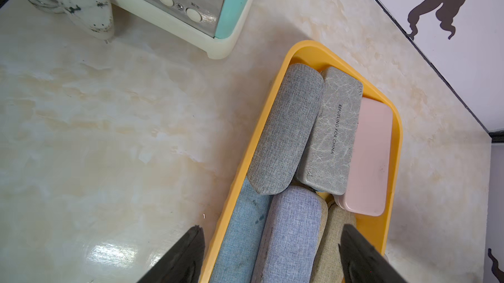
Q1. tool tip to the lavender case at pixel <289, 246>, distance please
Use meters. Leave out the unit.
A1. 0.121

